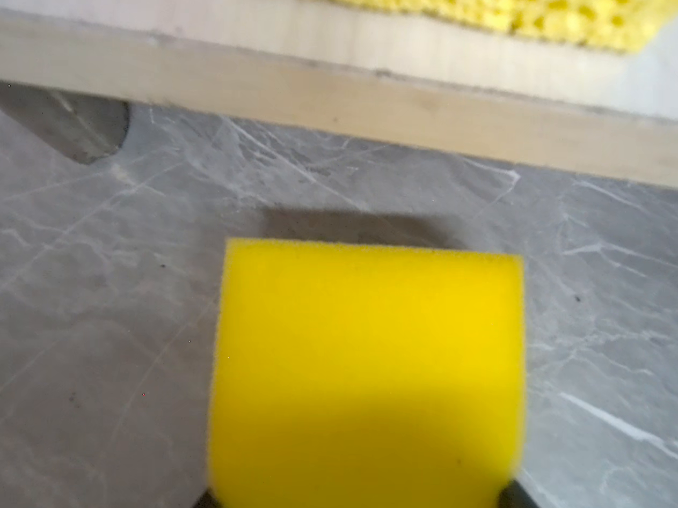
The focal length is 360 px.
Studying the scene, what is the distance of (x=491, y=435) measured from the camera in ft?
0.23

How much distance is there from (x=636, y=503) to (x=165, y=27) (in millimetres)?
152

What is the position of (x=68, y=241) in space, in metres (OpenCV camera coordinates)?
(-0.081, -0.003, 0.115)

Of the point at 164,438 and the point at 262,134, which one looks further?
the point at 262,134

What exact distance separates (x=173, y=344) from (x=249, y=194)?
4.8 centimetres

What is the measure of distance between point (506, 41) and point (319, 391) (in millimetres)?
64

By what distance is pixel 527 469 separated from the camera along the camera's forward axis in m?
0.10

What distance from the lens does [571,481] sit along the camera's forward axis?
96mm

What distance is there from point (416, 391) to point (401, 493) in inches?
0.74

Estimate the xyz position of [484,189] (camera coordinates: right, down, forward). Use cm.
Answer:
(4.9, -2.0, 11.8)

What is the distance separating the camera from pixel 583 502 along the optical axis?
95 mm

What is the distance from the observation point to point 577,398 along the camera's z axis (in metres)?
0.10

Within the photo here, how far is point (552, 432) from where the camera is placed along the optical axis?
9.9cm

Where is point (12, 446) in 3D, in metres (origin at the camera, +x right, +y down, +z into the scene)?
(-0.087, 0.049, 0.102)

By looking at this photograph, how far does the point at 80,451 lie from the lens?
0.10 meters

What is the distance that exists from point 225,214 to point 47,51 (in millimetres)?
60

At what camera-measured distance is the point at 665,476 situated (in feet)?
0.32

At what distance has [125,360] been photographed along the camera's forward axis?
107 mm

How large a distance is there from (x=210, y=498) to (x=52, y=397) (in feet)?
0.20
